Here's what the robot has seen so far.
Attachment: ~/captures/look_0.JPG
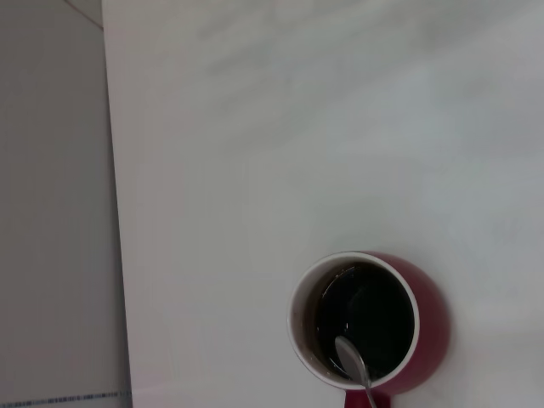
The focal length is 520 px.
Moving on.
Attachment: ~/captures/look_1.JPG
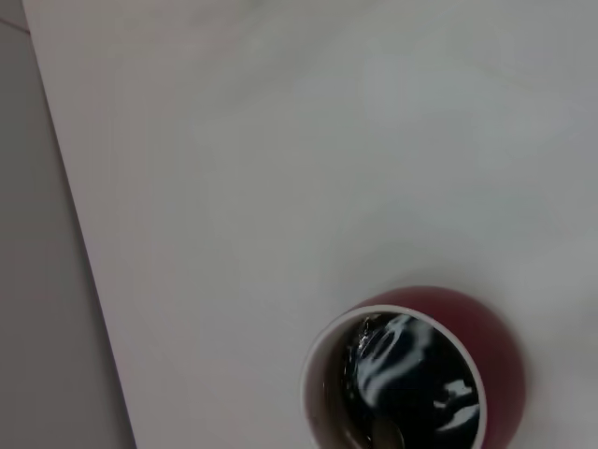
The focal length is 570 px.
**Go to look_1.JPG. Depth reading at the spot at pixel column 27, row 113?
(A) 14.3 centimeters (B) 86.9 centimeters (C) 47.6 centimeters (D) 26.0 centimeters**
C

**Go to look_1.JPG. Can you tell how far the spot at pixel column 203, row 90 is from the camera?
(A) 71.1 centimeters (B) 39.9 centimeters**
B

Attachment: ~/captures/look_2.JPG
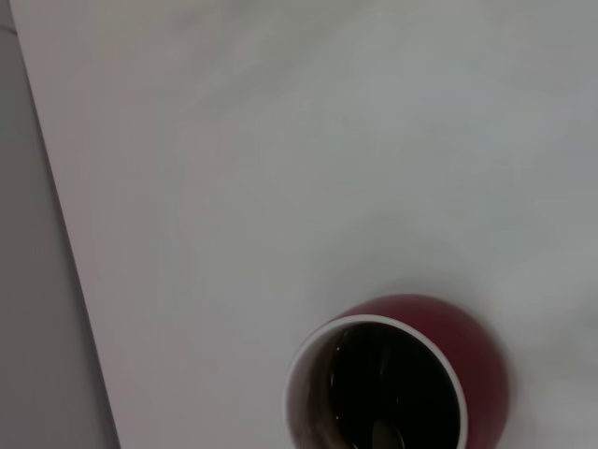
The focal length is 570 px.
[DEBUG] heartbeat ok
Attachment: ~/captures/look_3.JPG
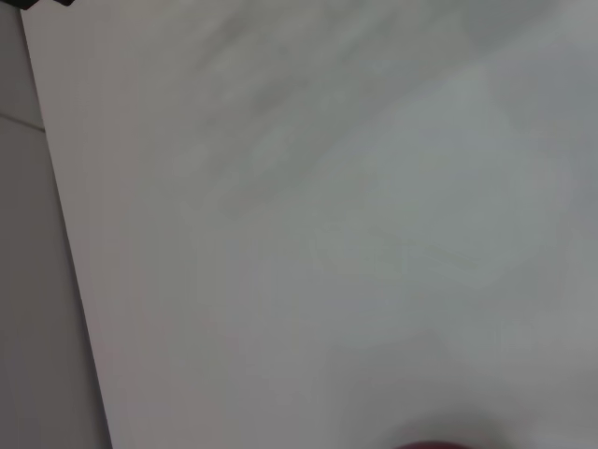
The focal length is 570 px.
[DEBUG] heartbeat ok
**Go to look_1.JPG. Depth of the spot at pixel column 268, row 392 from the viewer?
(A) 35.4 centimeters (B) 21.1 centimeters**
A

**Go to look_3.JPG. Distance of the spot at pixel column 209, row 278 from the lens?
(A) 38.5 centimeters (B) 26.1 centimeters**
A

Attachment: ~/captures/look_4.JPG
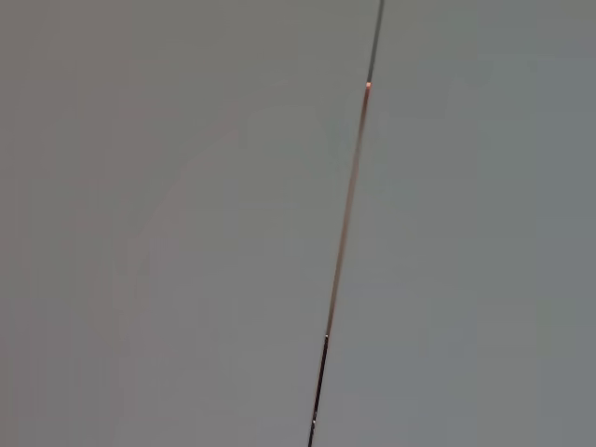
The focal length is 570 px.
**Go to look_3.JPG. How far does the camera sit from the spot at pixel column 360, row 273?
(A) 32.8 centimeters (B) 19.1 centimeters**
A

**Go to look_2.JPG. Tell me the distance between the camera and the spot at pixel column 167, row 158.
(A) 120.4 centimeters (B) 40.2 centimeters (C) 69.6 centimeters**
B

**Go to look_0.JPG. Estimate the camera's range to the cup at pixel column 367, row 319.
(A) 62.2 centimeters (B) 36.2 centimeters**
B

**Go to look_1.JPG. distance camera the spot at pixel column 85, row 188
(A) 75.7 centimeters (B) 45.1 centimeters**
B

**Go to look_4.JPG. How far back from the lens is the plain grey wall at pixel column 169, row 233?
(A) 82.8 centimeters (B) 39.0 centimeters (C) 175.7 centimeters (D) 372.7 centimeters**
B

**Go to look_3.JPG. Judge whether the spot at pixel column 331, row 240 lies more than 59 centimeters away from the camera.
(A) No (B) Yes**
A

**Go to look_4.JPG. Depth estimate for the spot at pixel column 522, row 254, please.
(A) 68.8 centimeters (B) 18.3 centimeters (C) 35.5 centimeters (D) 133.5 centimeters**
C

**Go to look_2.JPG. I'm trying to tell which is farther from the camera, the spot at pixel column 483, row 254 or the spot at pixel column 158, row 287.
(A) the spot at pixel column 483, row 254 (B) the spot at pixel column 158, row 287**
B

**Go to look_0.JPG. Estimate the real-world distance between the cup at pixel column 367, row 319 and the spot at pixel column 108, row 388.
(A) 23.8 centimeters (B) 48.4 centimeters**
A

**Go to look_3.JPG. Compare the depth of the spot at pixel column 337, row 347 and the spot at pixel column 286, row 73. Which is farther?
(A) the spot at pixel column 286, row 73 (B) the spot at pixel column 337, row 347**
A

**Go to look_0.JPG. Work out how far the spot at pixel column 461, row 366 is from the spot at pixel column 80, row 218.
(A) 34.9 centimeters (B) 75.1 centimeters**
A

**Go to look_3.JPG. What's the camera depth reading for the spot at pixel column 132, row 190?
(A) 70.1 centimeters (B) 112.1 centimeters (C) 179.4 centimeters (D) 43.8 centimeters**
D

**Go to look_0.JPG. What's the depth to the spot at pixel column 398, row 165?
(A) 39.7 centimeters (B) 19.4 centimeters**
A

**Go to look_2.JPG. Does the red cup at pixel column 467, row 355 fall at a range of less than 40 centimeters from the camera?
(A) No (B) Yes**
B

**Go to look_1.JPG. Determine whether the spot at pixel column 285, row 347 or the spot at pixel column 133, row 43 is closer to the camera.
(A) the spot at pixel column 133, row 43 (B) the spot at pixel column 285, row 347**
B

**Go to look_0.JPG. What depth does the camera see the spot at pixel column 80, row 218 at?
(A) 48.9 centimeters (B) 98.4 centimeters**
A

